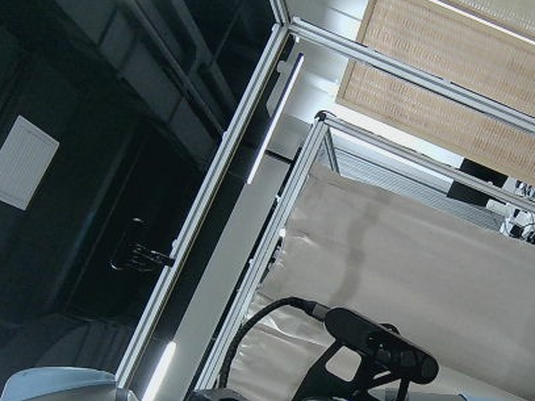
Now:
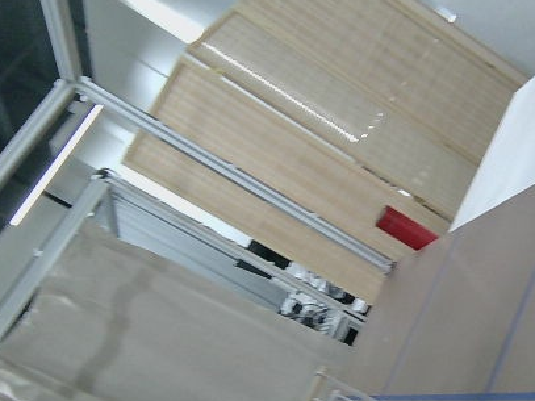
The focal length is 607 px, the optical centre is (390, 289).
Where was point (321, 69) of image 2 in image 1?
out of view
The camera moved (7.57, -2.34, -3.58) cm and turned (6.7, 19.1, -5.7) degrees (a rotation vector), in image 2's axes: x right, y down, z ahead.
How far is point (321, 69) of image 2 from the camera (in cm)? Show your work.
Same point in image 1: out of view, so can't triangulate
Estimated depth ~ 201.9 cm
